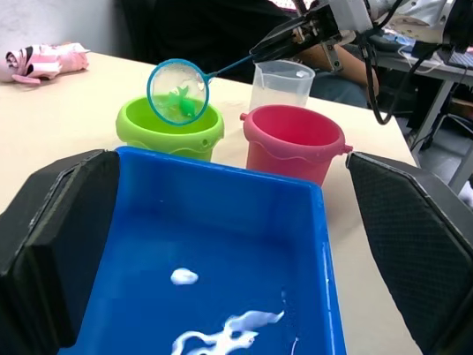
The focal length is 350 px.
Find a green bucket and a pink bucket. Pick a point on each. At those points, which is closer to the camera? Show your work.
Green bucket: at (141, 129), depth ≈ 34.8 cm
Pink bucket: at (292, 130), depth ≈ 43.6 cm
Depths: 34.8 < 43.6
Answer: green bucket
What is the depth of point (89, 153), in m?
0.085
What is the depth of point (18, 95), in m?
0.616
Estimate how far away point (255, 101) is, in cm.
58.9
